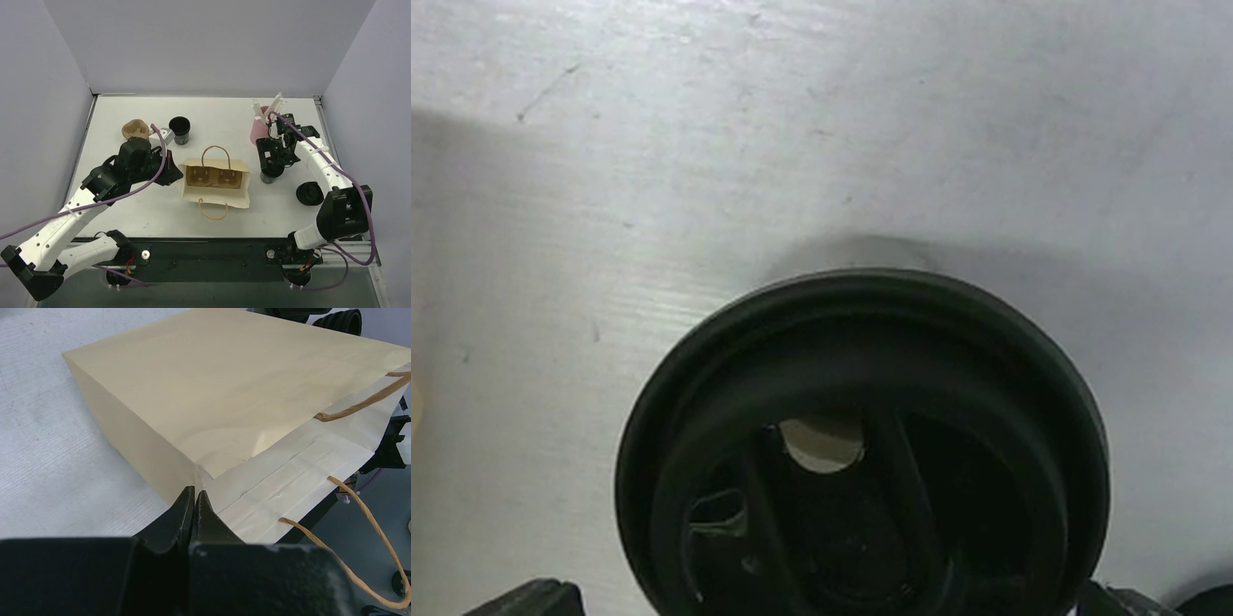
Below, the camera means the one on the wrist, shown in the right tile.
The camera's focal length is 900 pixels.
How far sideways must you move the gripper to be aligned with the black cup lid at (862, 487), in centimeters?

right: 0.8 centimetres

how far in front of the tool tip is the black cup lid at (862, 487), along the approach
(in centimeters)

~0.9 centimetres

